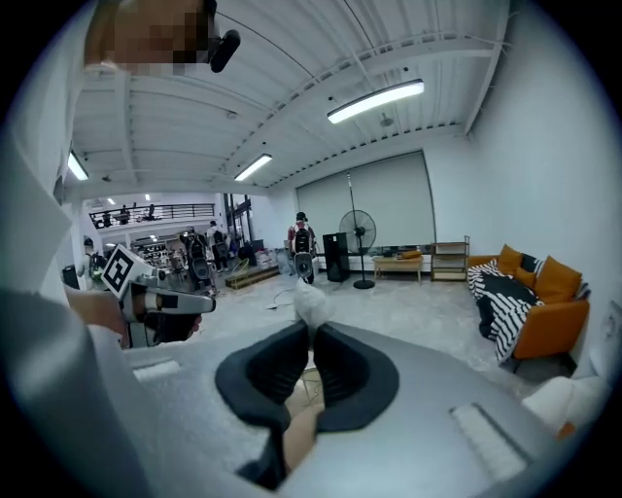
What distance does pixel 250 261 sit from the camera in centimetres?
535.8

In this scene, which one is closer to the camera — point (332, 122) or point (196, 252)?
point (332, 122)

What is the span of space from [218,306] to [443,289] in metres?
4.16

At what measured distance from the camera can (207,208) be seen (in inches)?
302.26

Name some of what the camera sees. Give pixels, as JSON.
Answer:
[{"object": "small white tea bag", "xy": [311, 302]}]

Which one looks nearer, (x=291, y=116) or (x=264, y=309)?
(x=291, y=116)

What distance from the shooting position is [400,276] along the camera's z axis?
287.5 centimetres

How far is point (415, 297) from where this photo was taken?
75.75 inches

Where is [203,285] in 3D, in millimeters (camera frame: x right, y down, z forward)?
(-2578, 942, 3007)

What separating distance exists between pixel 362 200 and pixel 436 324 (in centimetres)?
309.7

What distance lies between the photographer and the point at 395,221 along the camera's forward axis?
10.329ft

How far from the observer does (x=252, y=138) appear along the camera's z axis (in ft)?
7.01

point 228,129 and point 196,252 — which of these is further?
point 196,252

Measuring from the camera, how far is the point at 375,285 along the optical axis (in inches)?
106.18

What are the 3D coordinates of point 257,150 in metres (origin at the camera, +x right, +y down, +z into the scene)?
(-1.124, -2.033, 2.655)

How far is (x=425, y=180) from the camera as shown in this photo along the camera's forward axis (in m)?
2.56

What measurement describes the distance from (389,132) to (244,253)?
5839 millimetres

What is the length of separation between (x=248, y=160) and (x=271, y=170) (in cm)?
92.9
